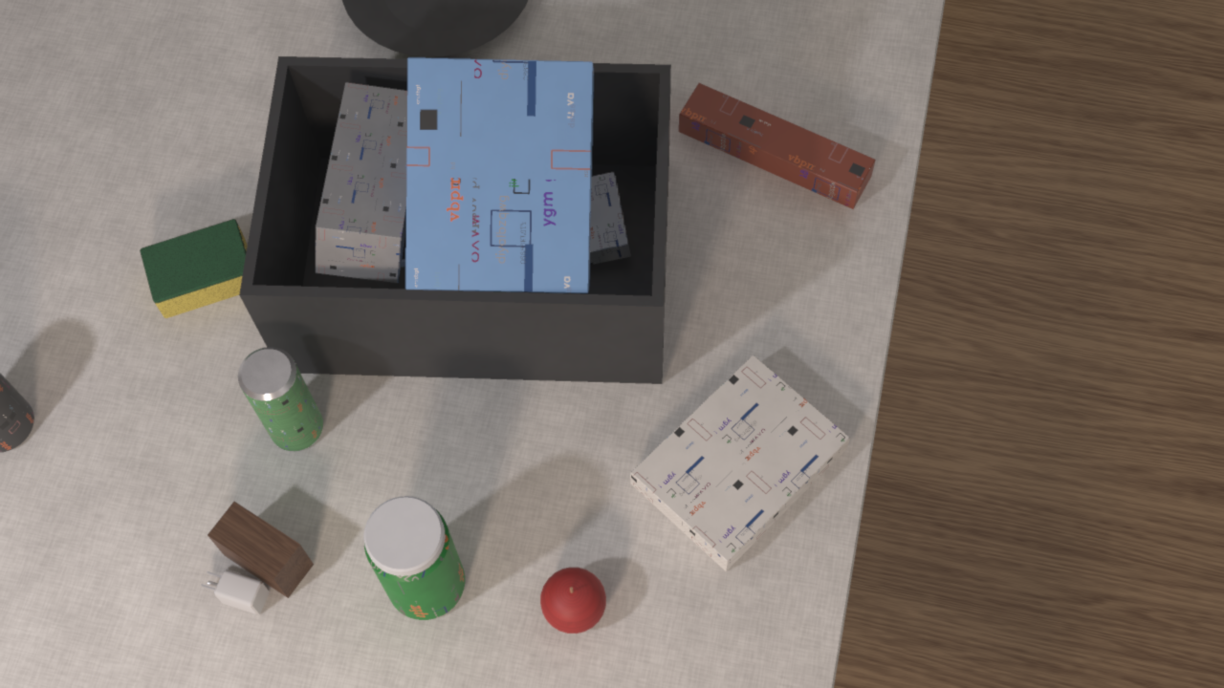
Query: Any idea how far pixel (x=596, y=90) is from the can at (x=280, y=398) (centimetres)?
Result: The distance is about 43 cm.
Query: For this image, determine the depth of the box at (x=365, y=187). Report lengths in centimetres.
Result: Approximately 139 cm.
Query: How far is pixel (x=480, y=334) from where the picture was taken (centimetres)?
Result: I'd estimate 143 cm.
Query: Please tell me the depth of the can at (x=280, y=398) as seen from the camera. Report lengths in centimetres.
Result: Maybe 138 cm.
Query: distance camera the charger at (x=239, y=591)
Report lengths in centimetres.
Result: The charger at (x=239, y=591) sits about 140 cm away.
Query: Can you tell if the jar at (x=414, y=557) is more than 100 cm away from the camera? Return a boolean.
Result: true
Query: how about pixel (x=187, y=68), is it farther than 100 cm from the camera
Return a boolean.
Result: true
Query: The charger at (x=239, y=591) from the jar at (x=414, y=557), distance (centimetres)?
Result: ~21 cm
